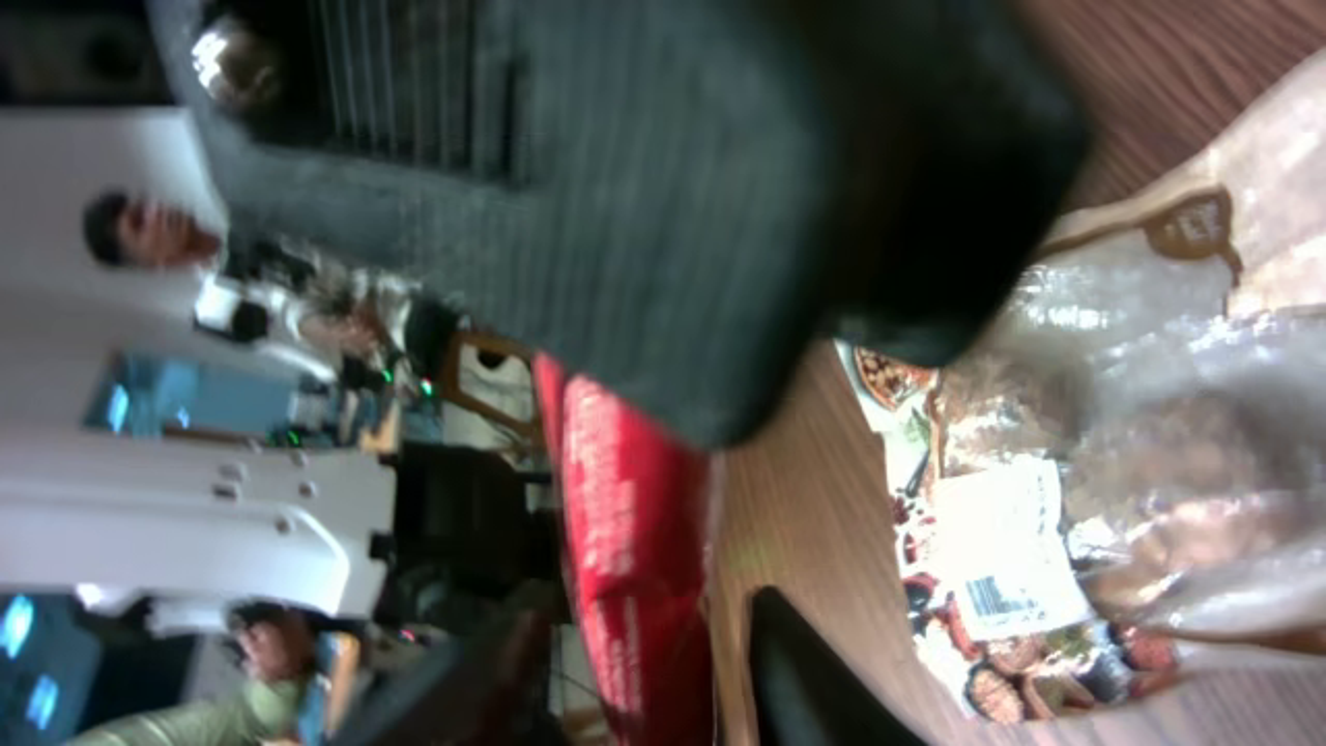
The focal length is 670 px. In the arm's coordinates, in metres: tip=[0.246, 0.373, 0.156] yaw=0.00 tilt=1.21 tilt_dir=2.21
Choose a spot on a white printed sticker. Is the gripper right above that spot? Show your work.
White printed sticker: at (1001, 558)
Where the gripper would land: (1153, 642)
Error right in the image ≈ -0.029 m
Error up in the image ≈ 0.023 m
Image right, in the arm's axes = (cos(yaw), sin(yaw)) = (cos(0.00), sin(0.00)) = (1.000, 0.000)
Image up, in the arm's axes = (-sin(yaw), cos(yaw)) = (0.000, 1.000)
Move = error right * image right + error up * image up = -0.029 * (1.000, 0.000) + 0.023 * (0.000, 1.000) = (-0.029, 0.023) m
Goal = tip + move = (0.246, 0.373) + (-0.029, 0.023) = (0.217, 0.396) m
Length of the move = sqrt((-0.029)^2 + 0.023^2) = 0.037 m
Lined up (within 0.02 m)? 0.037 >= 0.02, so no
